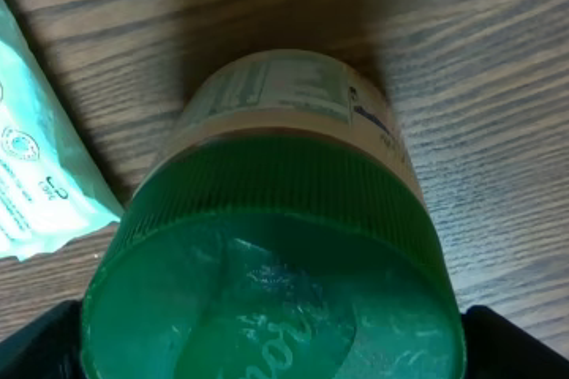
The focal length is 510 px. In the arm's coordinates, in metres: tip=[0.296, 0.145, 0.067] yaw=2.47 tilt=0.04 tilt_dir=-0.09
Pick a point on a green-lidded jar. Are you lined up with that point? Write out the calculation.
Green-lidded jar: at (272, 316)
Going straight down, the gripper lands at: (278, 329)
Offset right in the image ≈ -0.001 m
Offset up in the image ≈ 0.012 m
Image right, in the arm's axes = (cos(yaw), sin(yaw)) = (cos(2.47), sin(2.47)) = (-0.783, 0.622)
Image up, in the arm's axes = (-sin(yaw), cos(yaw)) = (-0.622, -0.783)
Move = offset right · image right + offset up · image up = -0.001 · (-0.783, 0.622) + 0.012 · (-0.622, -0.783) = (-0.007, -0.010) m
Target = tip + move = (0.296, 0.145) + (-0.007, -0.010) = (0.289, 0.135) m
Length of the move = √((-0.007)² + (-0.010)²) = 0.012 m
Lined up (within 0.02 m)? 0.012 < 0.02, so yes
